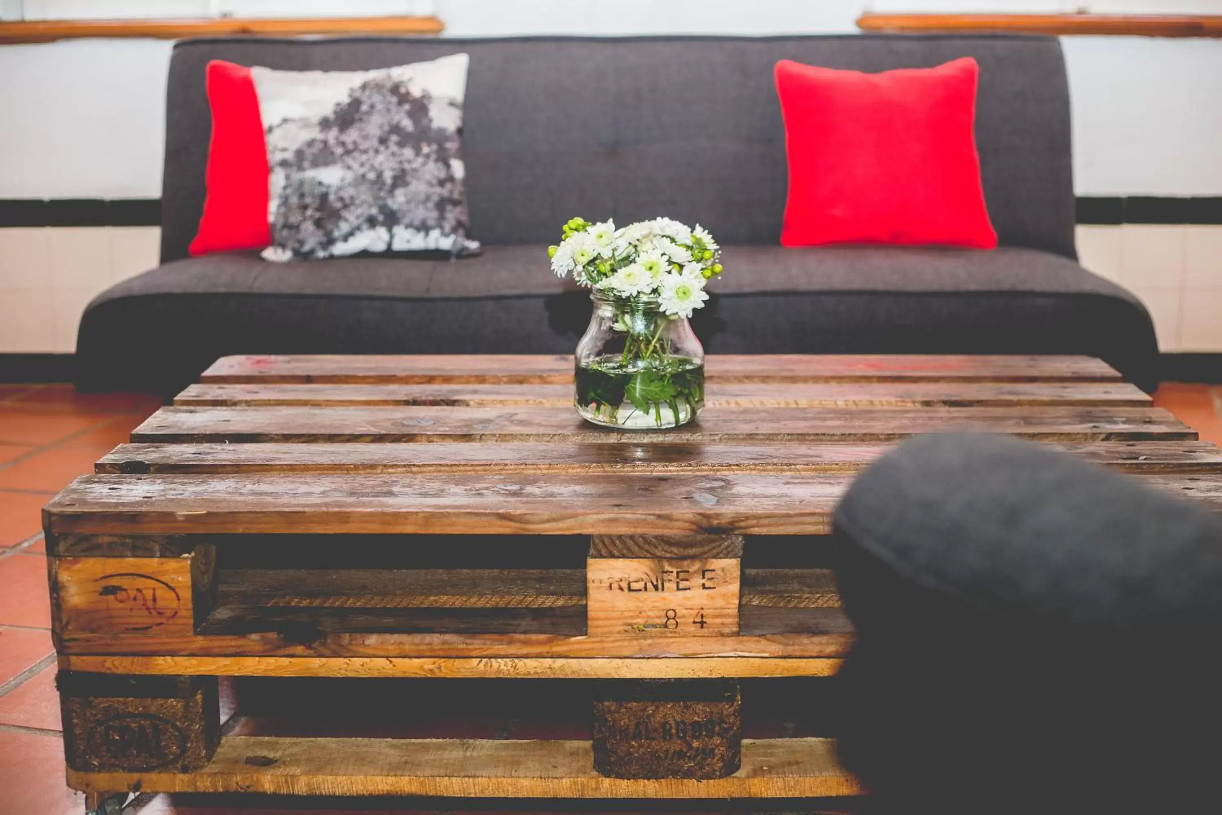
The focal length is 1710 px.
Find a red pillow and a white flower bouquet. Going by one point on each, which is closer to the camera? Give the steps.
Red pillow: pixel (884, 155), depth ≈ 297.3 cm
White flower bouquet: pixel (638, 318), depth ≈ 194.8 cm
Depths: 194.8 < 297.3
Closer: white flower bouquet
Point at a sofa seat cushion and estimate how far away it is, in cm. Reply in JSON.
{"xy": [554, 312], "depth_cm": 269.4}
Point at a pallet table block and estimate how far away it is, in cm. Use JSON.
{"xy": [138, 722], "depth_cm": 177.5}
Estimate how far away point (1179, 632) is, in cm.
116.8
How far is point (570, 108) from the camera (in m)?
3.167
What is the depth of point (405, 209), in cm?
291.8
